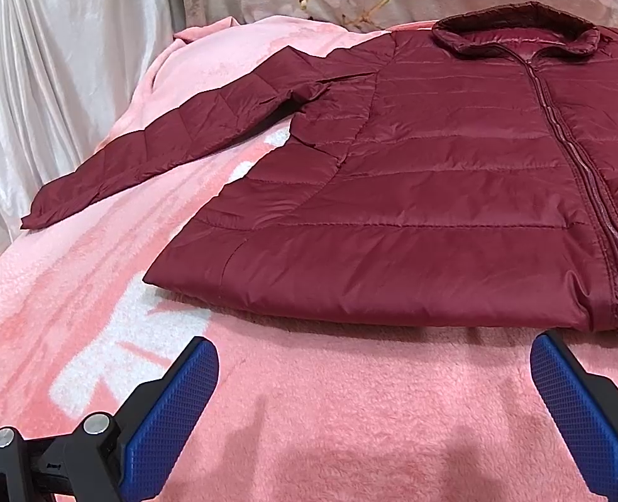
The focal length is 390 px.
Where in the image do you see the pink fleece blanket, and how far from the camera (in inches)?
column 351, row 462, 5.3 in
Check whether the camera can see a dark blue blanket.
No
